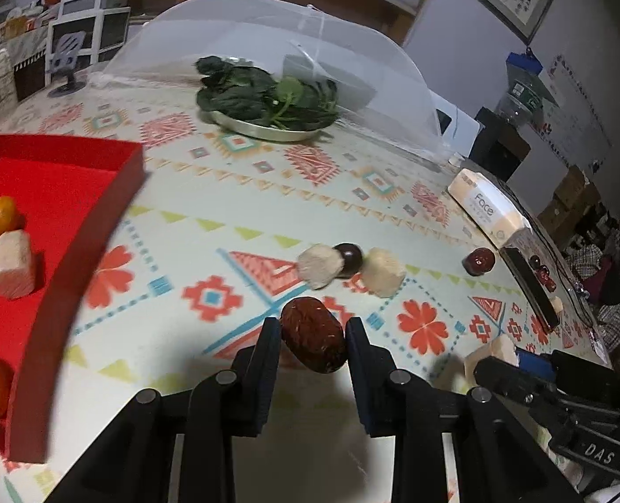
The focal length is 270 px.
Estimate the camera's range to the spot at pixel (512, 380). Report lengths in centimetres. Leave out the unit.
10.2
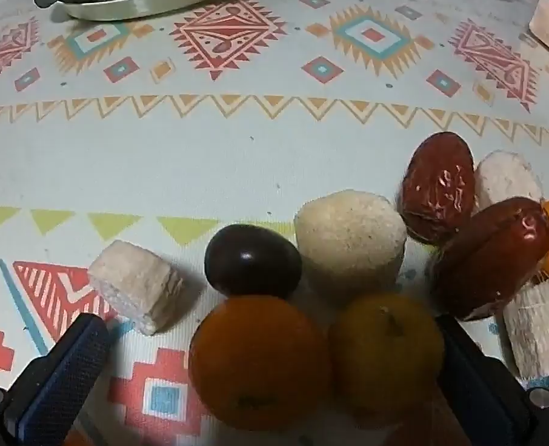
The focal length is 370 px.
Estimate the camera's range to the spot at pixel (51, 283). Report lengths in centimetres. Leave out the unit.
12.0
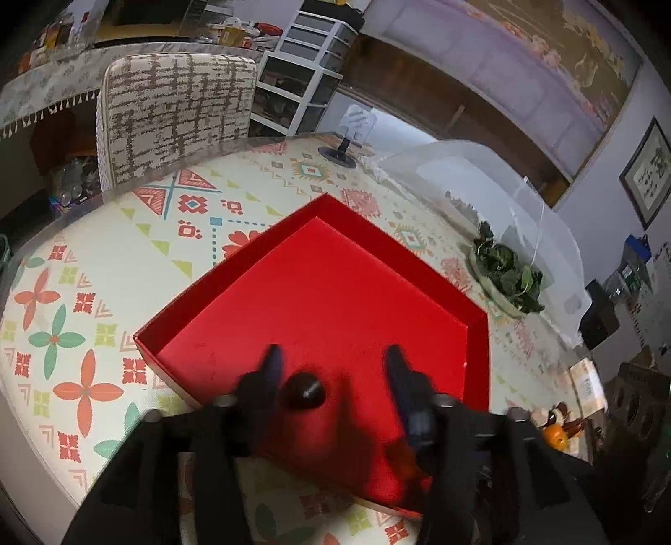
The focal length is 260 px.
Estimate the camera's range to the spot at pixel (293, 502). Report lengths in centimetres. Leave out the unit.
10.7
